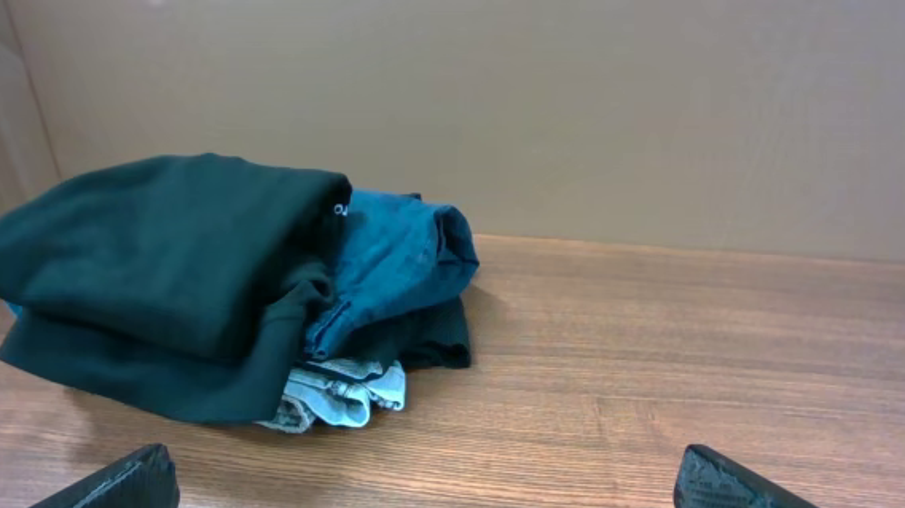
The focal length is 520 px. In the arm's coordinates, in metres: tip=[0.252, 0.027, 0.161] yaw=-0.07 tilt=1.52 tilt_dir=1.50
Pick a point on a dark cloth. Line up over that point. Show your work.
Dark cloth: pixel (160, 265)
Spot straight below the gripper: below the image
Offset right in the image ≈ -0.150 m
Offset up in the image ≈ 0.191 m
Image right, in the arm's axes = (cos(yaw), sin(yaw)) = (cos(-0.07), sin(-0.07)) = (0.998, -0.070)
Image up, in the arm's axes = (-sin(yaw), cos(yaw)) = (0.070, 0.998)
Move = offset right × image right + offset up × image up = -0.150 × (0.998, -0.070) + 0.191 × (0.070, 0.998) = (-0.136, 0.201) m
Goal = tip + move = (0.252, 0.027) + (-0.136, 0.201) = (0.116, 0.228) m
Distance to move = √((-0.136)² + 0.201²) = 0.243 m
Lined up before the move (within 0.02 m)? 0.243 ≥ 0.02, so no
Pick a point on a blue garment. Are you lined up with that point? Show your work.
Blue garment: pixel (407, 263)
Spot straight below the gripper: below the image
Offset right in the image ≈ -0.014 m
Offset up in the image ≈ 0.260 m
Image right, in the arm's axes = (cos(yaw), sin(yaw)) = (cos(-0.07), sin(-0.07)) = (0.998, -0.070)
Image up, in the arm's axes = (-sin(yaw), cos(yaw)) = (0.070, 0.998)
Move = offset right × image right + offset up × image up = -0.014 × (0.998, -0.070) + 0.260 × (0.070, 0.998) = (0.004, 0.260) m
Goal = tip + move = (0.252, 0.027) + (0.004, 0.260) = (0.256, 0.287) m
Distance to move = √(0.004² + 0.260²) = 0.260 m
Lined up (within 0.02 m)? 0.260 ≥ 0.02, so no
